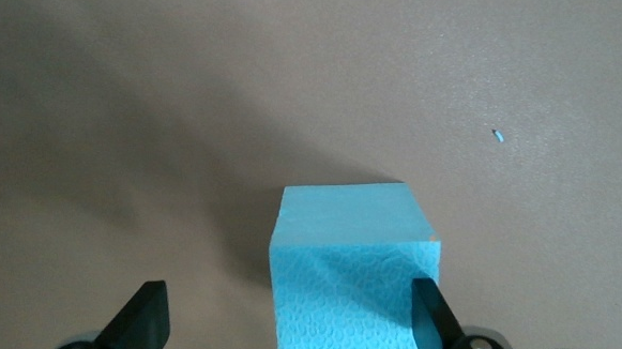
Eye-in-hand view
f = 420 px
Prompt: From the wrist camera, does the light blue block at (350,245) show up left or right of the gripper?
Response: Confirmed: right.

